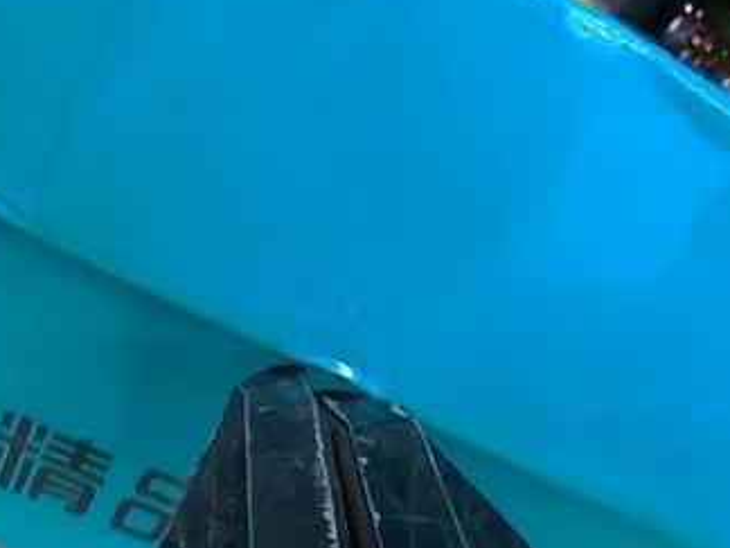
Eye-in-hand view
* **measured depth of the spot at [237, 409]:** 9.0 cm
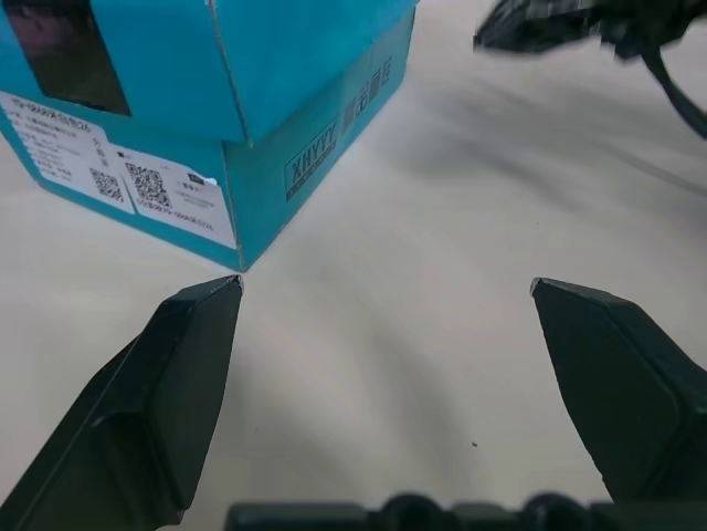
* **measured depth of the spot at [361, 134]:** 26.1 cm
